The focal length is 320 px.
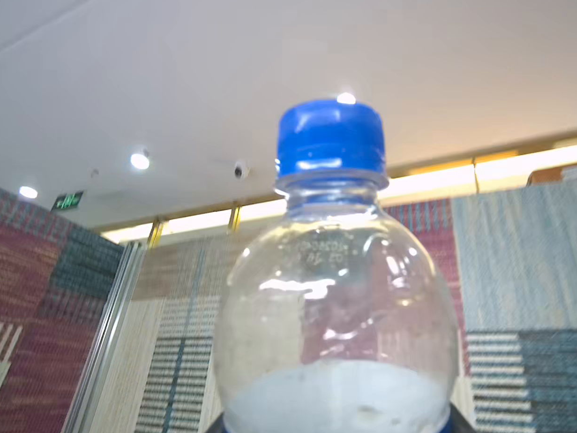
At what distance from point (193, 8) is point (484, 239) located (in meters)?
0.572

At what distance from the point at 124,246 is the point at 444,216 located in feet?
2.490

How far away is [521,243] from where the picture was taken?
0.431 metres

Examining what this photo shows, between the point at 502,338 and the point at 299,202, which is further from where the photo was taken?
the point at 502,338

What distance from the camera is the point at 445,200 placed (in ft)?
1.679

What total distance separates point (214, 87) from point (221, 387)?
621mm

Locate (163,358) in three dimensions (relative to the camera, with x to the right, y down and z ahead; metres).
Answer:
(-0.246, 0.272, 0.686)

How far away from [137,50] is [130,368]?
0.588 metres

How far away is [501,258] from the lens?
17.25 inches

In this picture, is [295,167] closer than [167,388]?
Yes

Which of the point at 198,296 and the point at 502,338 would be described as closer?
the point at 502,338

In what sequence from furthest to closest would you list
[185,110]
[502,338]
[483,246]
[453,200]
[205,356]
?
1. [185,110]
2. [205,356]
3. [453,200]
4. [483,246]
5. [502,338]

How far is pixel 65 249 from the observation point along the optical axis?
30.17 inches

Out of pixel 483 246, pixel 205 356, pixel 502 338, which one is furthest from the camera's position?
pixel 205 356

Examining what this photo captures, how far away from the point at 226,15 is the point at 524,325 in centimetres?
62.7

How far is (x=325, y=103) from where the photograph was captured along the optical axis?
83 millimetres

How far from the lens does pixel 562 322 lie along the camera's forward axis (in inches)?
14.79

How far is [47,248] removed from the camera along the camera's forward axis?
29.03 inches

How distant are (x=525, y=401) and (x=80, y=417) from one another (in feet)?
2.747

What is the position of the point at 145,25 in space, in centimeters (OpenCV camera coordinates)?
(-22.9, -29.6, 58.1)

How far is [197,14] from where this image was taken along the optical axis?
0.544m

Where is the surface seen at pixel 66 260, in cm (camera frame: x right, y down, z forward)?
(-46.6, 9.1, 76.6)

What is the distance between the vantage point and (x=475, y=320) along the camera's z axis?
1.404ft
